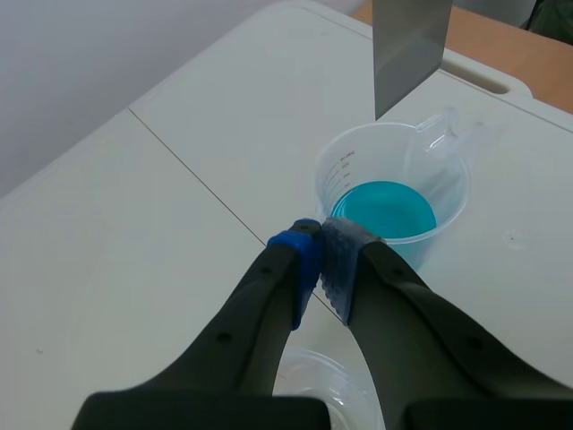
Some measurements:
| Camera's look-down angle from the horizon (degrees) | 58 |
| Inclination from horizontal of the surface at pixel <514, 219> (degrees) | 0 |
